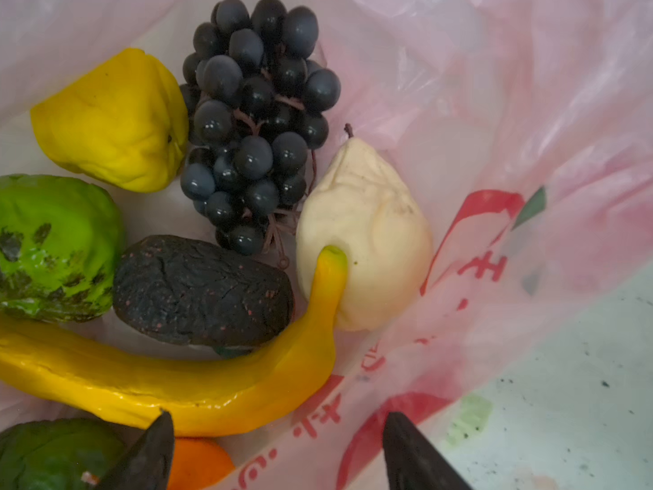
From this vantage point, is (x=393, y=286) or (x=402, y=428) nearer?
(x=402, y=428)

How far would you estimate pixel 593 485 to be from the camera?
7.27 inches

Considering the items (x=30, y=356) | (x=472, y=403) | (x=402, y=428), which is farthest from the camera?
(x=472, y=403)

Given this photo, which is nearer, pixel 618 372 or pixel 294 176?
pixel 294 176

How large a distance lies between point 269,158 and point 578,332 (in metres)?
0.203

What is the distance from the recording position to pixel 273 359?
0.123 m

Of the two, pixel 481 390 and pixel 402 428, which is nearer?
pixel 402 428

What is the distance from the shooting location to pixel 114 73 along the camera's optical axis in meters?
0.124

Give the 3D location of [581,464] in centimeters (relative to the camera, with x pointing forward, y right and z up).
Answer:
(18.6, 13.8, -11.3)

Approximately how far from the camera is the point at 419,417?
3.86 inches

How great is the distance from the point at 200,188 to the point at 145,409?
9.7 centimetres

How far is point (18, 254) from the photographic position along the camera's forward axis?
0.106 meters

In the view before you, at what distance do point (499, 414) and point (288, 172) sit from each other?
17.3 cm

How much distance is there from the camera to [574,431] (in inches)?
7.45

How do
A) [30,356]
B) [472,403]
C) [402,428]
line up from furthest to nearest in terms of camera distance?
[472,403], [30,356], [402,428]

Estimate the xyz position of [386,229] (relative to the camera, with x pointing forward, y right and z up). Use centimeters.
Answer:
(13.2, 2.3, 0.6)

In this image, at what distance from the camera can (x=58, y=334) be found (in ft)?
0.400

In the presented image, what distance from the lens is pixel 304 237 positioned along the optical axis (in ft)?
0.451

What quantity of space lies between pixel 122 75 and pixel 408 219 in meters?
0.140

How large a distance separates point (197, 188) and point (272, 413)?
0.342ft

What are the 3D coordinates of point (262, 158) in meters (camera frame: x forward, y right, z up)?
(0.138, -0.031, 0.037)

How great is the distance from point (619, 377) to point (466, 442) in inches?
3.83

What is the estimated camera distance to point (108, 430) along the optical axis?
5.04 inches
